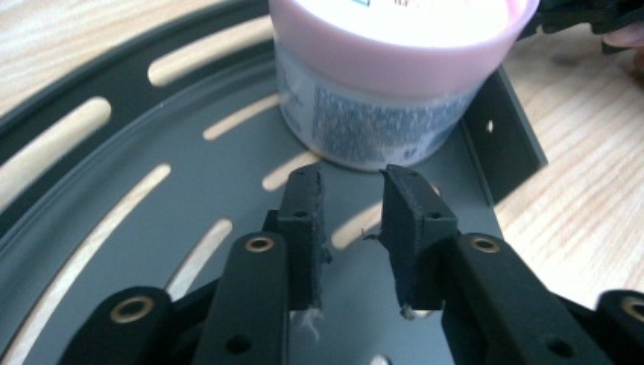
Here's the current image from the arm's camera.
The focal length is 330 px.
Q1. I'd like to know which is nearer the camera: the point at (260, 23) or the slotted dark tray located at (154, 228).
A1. The slotted dark tray located at (154, 228)

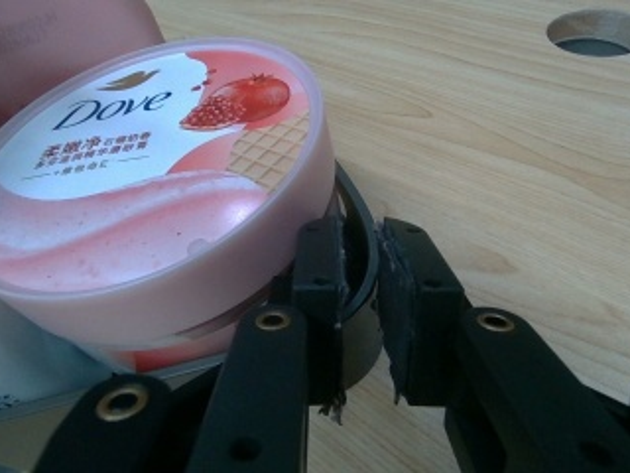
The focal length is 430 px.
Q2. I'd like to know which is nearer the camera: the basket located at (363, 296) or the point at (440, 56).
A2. The basket located at (363, 296)

